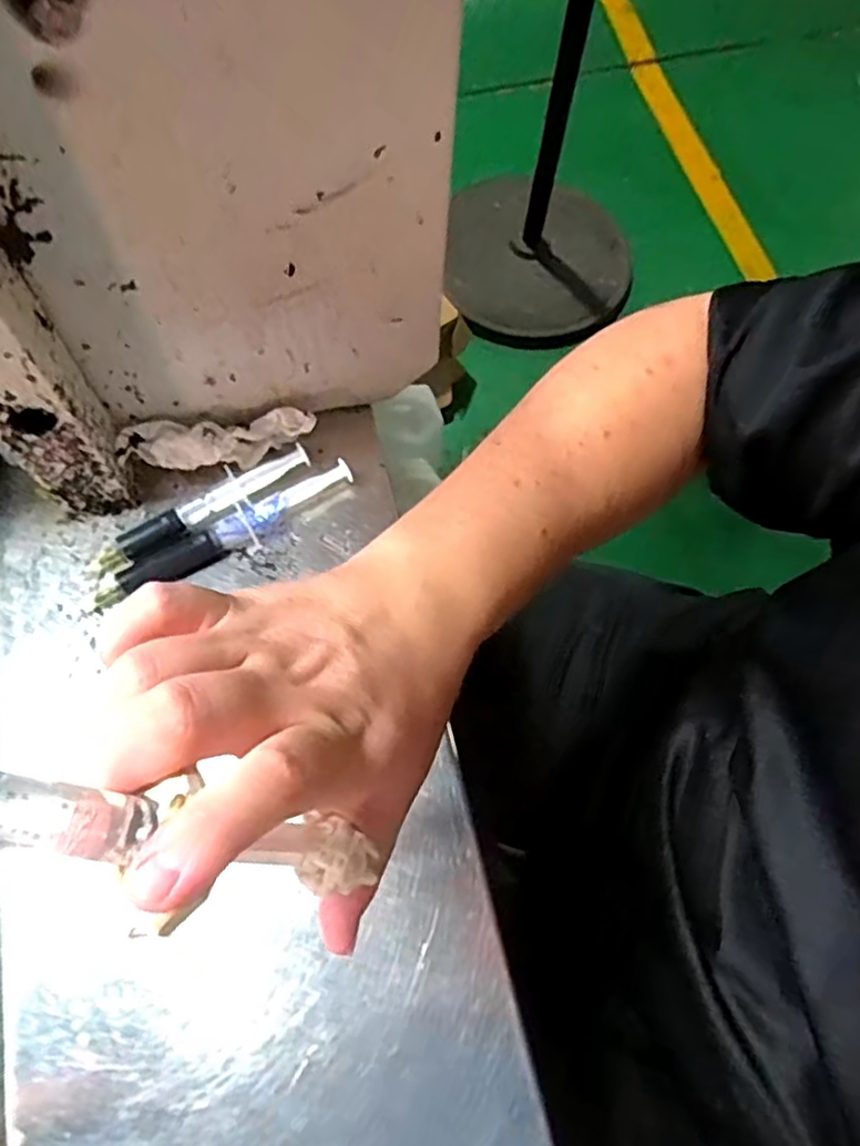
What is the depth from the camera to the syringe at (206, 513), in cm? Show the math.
Edge pixels: (87, 570), (305, 452)
True span across the view ≈ 14.9 cm
Apparent span = √((305 - 87)² + (570 - 452)²) = 248 px
Focal length ≈ 730 px
Depth = focal length × true span / apparent span = 730 × 14.9 / 248 = 43.9 cm
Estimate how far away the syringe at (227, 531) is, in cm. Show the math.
Edge pixels: (99, 586), (351, 471)
True span across the view ≈ 16.5 cm
Apparent span = √((351 - 99)² + (586 - 471)²) = 277 px
Depth = focal length × true span / apparent span = 730 × 16.5 / 277 = 43.5 cm
